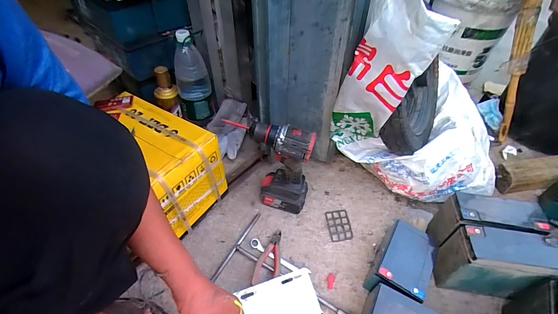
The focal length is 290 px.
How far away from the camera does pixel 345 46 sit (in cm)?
61.8

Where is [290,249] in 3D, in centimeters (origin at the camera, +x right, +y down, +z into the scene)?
(2.6, 21.9, 68.0)

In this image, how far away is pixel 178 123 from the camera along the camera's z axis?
2.082 ft

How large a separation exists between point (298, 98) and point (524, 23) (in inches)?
29.67

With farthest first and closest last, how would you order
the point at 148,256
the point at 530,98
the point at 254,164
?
the point at 530,98
the point at 254,164
the point at 148,256

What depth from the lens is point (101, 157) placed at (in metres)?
0.23

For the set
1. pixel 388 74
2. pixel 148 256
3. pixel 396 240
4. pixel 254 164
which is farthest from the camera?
pixel 254 164

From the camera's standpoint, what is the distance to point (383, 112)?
1.935 feet

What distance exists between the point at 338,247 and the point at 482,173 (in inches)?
17.56

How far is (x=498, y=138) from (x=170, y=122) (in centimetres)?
111.5

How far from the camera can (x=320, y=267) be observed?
0.67m

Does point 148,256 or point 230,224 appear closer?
point 148,256

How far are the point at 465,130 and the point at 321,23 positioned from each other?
483mm

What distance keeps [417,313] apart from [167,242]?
1.526 ft

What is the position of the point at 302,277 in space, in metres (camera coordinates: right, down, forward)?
(0.049, 0.257, 0.613)

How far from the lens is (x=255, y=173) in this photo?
808 millimetres

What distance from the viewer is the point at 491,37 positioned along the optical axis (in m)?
1.10

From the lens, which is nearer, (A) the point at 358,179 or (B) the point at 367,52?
(B) the point at 367,52

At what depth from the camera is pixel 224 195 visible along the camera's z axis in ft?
2.42

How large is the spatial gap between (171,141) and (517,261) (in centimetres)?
71.3

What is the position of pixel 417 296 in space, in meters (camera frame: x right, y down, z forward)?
(0.266, 0.269, 0.555)

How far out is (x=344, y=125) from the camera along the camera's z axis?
2.248 ft

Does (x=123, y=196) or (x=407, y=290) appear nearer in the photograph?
(x=123, y=196)
